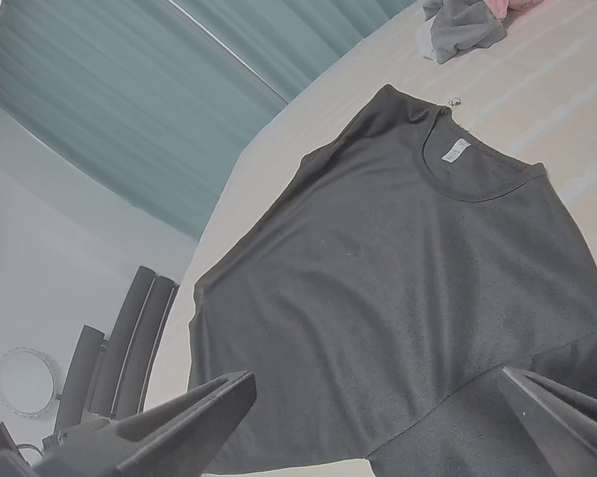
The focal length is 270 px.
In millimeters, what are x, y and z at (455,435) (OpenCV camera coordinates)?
(86, 120, 117)

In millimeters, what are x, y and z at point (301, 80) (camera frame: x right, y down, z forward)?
(-23, -944, 1491)

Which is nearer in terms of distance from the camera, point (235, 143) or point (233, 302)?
point (233, 302)

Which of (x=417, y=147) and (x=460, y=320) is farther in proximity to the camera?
(x=417, y=147)

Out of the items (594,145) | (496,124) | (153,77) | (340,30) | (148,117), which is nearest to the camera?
(594,145)

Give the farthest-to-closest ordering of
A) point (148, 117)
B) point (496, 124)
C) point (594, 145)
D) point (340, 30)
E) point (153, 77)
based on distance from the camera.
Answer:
point (148, 117), point (153, 77), point (340, 30), point (496, 124), point (594, 145)

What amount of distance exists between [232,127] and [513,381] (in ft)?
6.504

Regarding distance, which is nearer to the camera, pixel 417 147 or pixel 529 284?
pixel 529 284

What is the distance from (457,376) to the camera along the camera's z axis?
13.6 cm

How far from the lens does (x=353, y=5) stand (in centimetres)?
114.1

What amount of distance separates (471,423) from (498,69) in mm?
395

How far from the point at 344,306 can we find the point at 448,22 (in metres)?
0.480

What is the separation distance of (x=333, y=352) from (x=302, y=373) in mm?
45

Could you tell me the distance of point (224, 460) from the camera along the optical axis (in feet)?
0.940

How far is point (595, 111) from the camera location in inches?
4.93

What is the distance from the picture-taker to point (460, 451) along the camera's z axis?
0.110m

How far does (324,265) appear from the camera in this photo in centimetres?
31.6

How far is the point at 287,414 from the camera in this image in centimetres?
24.2

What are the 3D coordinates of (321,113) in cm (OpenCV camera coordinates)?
(5.2, -34.9, 71.5)

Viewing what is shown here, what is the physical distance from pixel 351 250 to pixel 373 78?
49.5 centimetres

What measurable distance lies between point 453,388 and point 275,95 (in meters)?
1.774

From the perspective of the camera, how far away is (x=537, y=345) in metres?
0.105

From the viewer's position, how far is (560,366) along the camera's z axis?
0.089 meters
